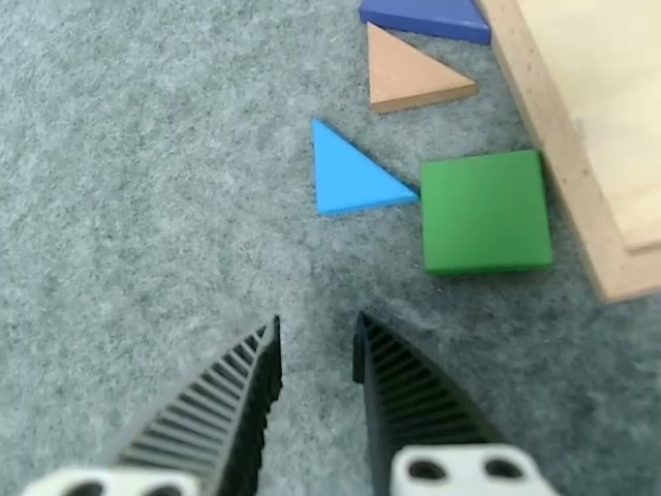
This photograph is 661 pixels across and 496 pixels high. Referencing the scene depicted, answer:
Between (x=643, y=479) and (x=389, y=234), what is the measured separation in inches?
3.40

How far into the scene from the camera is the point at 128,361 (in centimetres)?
15.4

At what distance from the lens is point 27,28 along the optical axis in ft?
0.668

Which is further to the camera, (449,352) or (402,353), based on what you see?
(449,352)

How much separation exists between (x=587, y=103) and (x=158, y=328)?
0.146 metres

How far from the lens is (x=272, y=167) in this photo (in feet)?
0.509

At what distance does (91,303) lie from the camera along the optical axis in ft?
0.537

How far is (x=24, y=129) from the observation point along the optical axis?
19.1 centimetres

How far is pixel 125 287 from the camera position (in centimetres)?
16.1

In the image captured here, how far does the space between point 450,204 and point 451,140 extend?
2.3 centimetres

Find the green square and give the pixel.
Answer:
[483, 213]

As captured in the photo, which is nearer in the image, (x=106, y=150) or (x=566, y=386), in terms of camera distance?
(x=566, y=386)

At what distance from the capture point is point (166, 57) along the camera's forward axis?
0.178m

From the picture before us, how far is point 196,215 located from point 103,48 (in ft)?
0.288

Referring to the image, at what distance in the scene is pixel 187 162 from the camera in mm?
165

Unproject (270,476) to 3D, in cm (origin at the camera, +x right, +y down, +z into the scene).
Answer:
(-1.7, 6.5, 13.4)

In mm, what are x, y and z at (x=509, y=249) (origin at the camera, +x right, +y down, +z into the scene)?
(47, 0, 123)

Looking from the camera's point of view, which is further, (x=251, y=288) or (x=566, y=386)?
(x=251, y=288)
